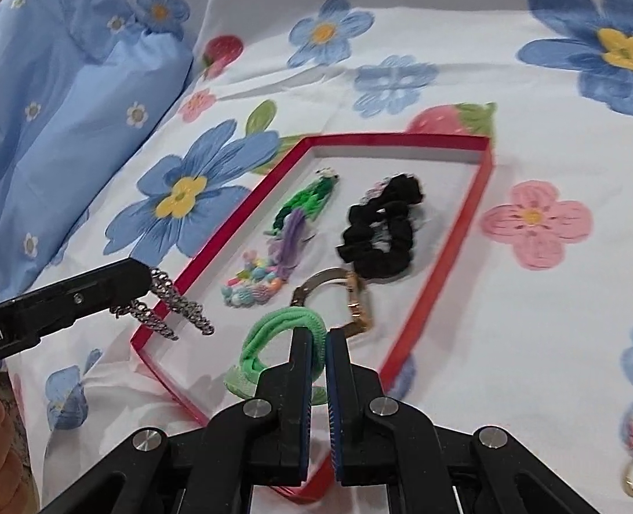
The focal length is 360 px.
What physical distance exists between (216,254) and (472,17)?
0.429 meters

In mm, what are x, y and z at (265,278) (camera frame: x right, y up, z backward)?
(-42, -18, -293)

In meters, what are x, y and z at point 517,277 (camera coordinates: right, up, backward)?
(0.127, -0.014, -0.200)

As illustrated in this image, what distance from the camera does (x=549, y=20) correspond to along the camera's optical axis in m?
0.298

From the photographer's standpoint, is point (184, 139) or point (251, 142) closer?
point (251, 142)

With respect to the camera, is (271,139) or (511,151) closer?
(511,151)

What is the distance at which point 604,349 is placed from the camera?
0.146 meters

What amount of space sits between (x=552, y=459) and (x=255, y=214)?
320 millimetres

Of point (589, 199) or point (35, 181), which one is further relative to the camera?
point (35, 181)

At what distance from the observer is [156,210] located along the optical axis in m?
0.448

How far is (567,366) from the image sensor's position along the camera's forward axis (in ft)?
0.501

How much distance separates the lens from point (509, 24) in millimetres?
328

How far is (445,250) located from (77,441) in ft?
1.001

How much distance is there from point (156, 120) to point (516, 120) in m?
0.614

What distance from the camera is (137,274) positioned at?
16.2 centimetres

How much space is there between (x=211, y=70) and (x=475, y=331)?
646 mm

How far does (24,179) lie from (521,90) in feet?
2.545

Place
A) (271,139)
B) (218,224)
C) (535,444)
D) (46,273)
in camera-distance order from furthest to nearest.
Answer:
(46,273) → (271,139) → (218,224) → (535,444)

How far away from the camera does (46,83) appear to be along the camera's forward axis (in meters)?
0.563

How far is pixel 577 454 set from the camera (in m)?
0.122

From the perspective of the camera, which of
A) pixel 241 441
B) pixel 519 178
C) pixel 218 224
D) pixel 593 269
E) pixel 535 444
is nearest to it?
pixel 241 441

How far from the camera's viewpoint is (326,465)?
0.504ft

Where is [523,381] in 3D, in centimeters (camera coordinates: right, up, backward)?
(11.1, -6.8, -16.1)
